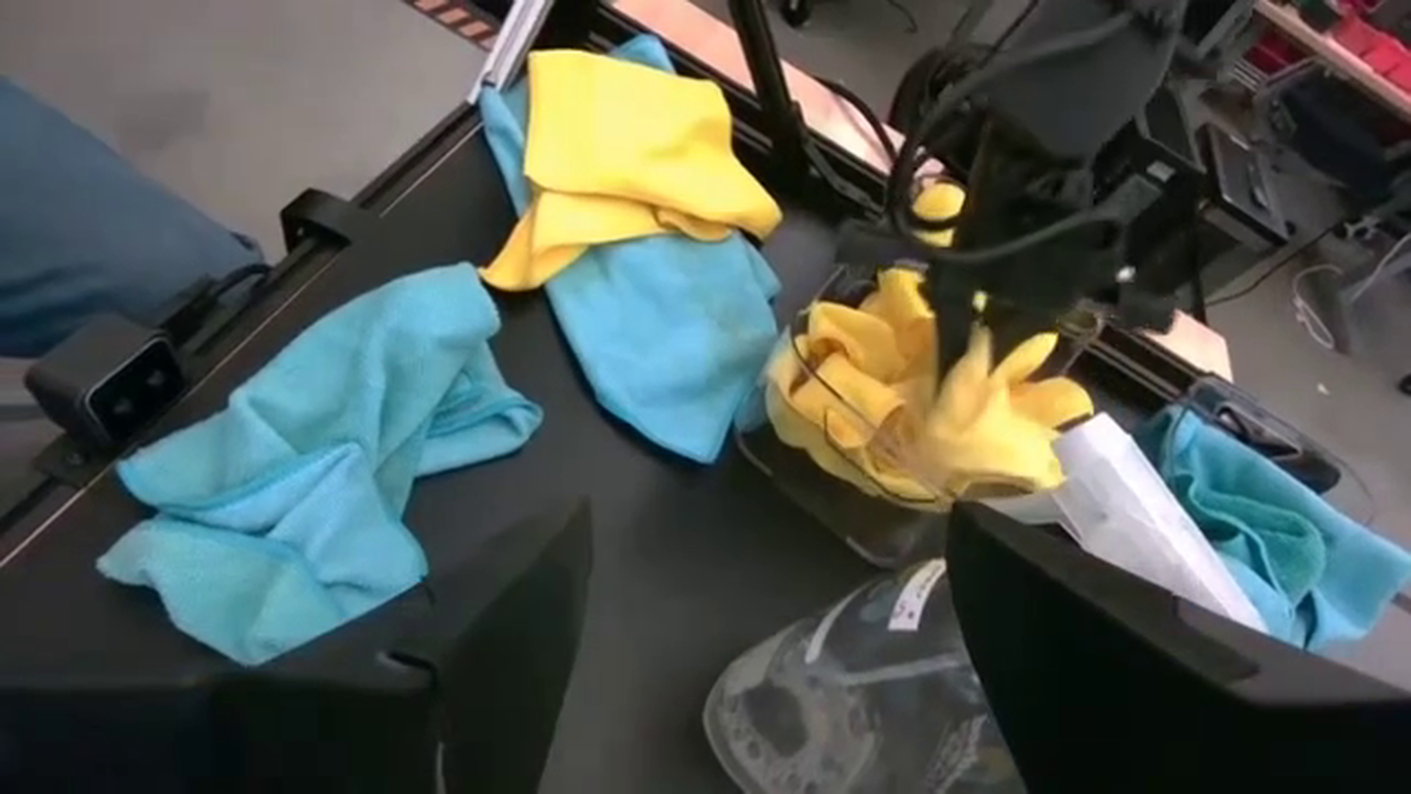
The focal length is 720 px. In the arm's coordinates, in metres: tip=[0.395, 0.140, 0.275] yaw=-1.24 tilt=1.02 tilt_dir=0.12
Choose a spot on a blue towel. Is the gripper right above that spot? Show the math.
Blue towel: at (276, 550)
Spot straight below the gripper: (528, 784)
Gap right in the image ≈ -0.122 m
Gap up in the image ≈ 0.074 m
Image right, in the arm's axes = (cos(yaw), sin(yaw)) = (cos(-1.24), sin(-1.24)) = (0.325, -0.946)
Image up, in the arm's axes = (-sin(yaw), cos(yaw)) = (0.946, 0.325)
Move = gap right * image right + gap up * image up = -0.122 * (0.325, -0.946) + 0.074 * (0.946, 0.325) = (0.030, 0.139) m
New position = tip + move = (0.395, 0.140) + (0.030, 0.139) = (0.425, 0.279) m
Distance to move = sqrt(0.030^2 + 0.139^2) = 0.142 m
Lined up (within 0.02 m)? 0.142 >= 0.02, so no
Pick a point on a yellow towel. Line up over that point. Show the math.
Yellow towel: at (633, 173)
Spot straight below the gripper: (528, 784)
Gap right in the image ≈ 0.008 m
Gap up in the image ≈ 0.366 m
Image right, in the arm's axes = (cos(yaw), sin(yaw)) = (cos(-1.24), sin(-1.24)) = (0.325, -0.946)
Image up, in the arm's axes = (-sin(yaw), cos(yaw)) = (0.946, 0.325)
Move = gap right * image right + gap up * image up = 0.008 * (0.325, -0.946) + 0.366 * (0.946, 0.325) = (0.349, 0.111) m
New position = tip + move = (0.395, 0.140) + (0.349, 0.111) = (0.744, 0.251) m
Distance to move = sqrt(0.349^2 + 0.111^2) = 0.366 m
Lined up already (within 0.02 m)? 0.366 >= 0.02, so no
